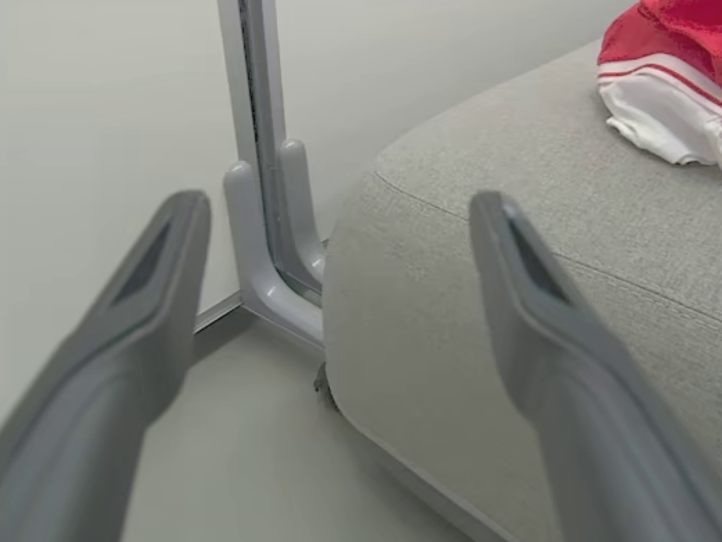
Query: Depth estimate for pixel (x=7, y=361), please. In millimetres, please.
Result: Approximately 646 mm.
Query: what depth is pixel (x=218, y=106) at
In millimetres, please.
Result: Approximately 708 mm.
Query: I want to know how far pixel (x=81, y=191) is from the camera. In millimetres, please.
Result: Approximately 629 mm.
